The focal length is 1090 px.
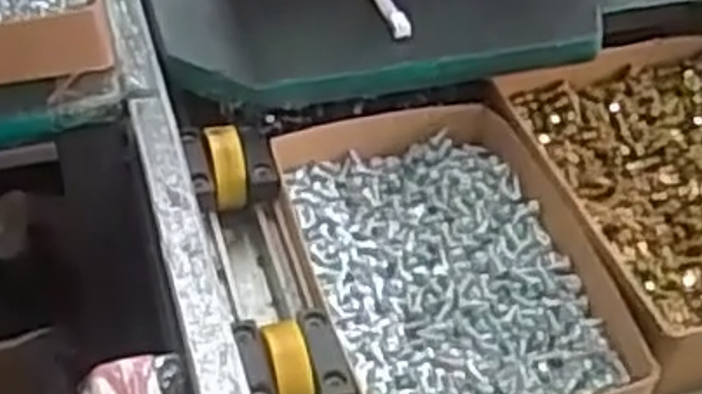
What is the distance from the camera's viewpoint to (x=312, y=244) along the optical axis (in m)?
0.60

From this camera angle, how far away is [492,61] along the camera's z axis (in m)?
0.63

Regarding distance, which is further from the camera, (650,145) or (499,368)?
(650,145)

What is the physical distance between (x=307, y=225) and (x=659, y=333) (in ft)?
0.63

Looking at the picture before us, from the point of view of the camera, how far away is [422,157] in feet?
2.13

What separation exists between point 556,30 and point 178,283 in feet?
0.93

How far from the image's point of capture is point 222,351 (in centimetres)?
47.8

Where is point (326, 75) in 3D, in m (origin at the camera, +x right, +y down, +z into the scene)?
(-0.014, -0.067, 0.605)

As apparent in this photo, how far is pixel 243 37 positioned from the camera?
634mm

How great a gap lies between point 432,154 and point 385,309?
4.56 inches

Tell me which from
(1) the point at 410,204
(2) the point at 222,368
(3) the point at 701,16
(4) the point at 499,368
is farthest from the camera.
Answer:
(3) the point at 701,16

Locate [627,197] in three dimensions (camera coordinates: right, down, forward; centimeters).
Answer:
(15.9, 0.0, 64.2)

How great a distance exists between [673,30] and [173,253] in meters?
0.36

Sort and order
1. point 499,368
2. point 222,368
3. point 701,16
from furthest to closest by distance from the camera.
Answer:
point 701,16 → point 499,368 → point 222,368

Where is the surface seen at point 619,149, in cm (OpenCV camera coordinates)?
(15.9, -2.9, 66.5)

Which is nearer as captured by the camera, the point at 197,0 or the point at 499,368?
the point at 499,368

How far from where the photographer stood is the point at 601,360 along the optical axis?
0.56 meters

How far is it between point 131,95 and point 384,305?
0.18m

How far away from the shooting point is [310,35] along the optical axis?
0.64 m

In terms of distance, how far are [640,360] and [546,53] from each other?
0.19 meters

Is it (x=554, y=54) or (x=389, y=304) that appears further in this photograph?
(x=554, y=54)

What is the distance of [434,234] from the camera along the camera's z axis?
616 millimetres

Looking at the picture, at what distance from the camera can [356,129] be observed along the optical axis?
0.64 metres
